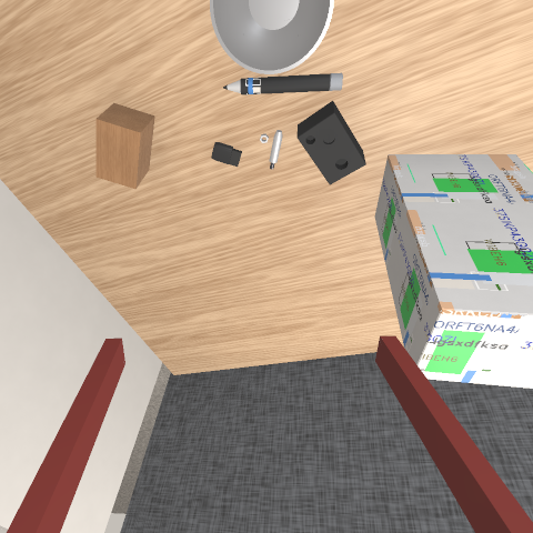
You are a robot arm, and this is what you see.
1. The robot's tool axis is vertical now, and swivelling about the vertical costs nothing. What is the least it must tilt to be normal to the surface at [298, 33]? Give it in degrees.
51
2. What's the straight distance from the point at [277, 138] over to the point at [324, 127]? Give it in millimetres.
66
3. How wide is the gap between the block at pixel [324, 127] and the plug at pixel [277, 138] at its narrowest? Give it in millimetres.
19
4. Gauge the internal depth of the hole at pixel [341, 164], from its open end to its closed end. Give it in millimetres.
12
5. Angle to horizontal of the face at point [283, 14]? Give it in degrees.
0
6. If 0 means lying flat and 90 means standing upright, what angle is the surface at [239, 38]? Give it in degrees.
56
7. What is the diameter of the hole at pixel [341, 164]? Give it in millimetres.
14
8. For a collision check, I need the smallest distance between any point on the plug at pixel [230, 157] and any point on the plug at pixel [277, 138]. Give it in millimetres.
36
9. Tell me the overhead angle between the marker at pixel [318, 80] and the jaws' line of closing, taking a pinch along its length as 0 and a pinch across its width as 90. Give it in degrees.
6
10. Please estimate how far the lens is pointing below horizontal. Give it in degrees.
48
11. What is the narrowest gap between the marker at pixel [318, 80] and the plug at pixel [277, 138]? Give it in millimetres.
44
